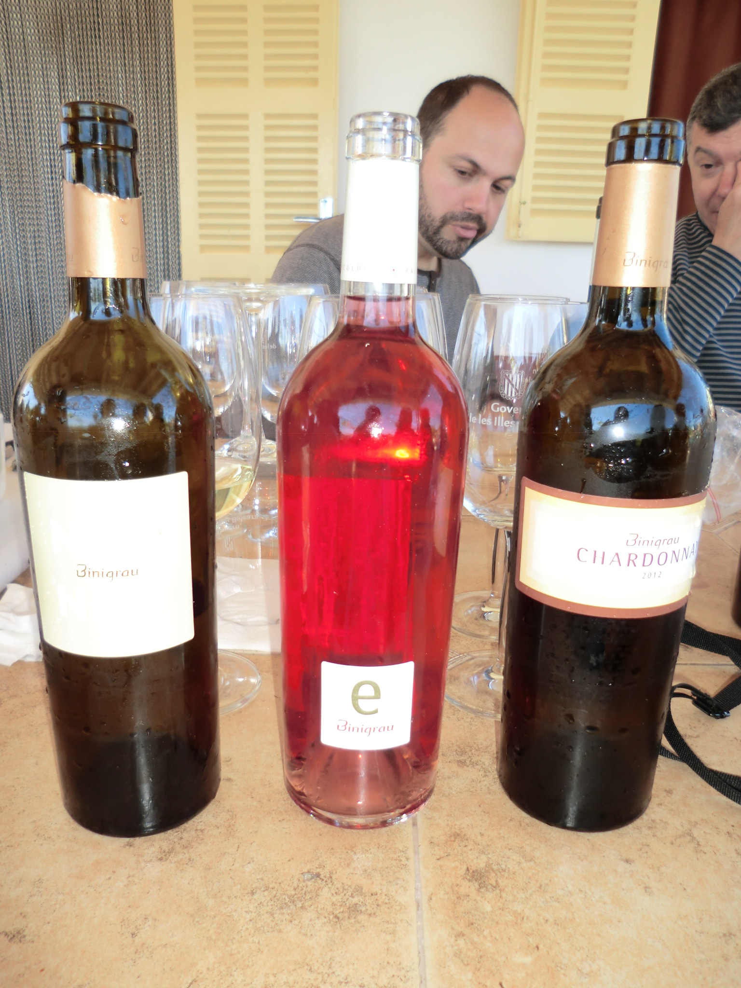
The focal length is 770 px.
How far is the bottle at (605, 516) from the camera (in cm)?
34.8
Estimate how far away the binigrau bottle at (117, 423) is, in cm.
34.0
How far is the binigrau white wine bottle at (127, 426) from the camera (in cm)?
34.0
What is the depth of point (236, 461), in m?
0.40
